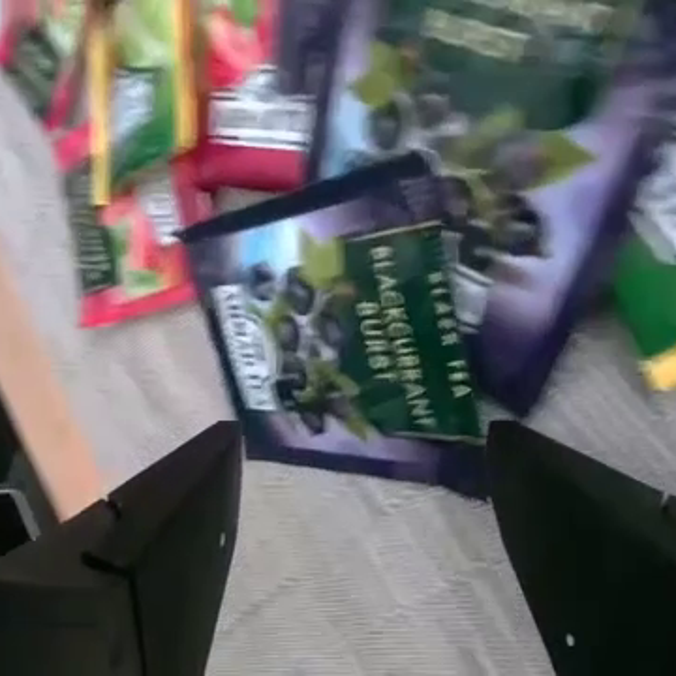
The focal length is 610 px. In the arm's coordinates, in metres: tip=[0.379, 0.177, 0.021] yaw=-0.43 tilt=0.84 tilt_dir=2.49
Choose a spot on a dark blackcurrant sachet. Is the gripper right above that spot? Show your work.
Dark blackcurrant sachet: at (352, 329)
Where the gripper would land: (417, 429)
Offset right in the picture ≈ -0.016 m
Offset up in the picture ≈ 0.018 m
Picture right, in the arm's axes = (cos(yaw), sin(yaw)) = (cos(-0.43), sin(-0.43)) = (0.909, -0.417)
Picture up, in the arm's axes = (-sin(yaw), cos(yaw)) = (0.417, 0.909)
Move = offset right × picture right + offset up × picture up = -0.016 × (0.909, -0.417) + 0.018 × (0.417, 0.909) = (-0.007, 0.023) m
Target = tip + move = (0.379, 0.177) + (-0.007, 0.023) = (0.372, 0.200) m
Distance to move = √((-0.007)² + 0.023²) = 0.024 m
Lined up (within 0.02 m)? 0.024 ≥ 0.02, so no
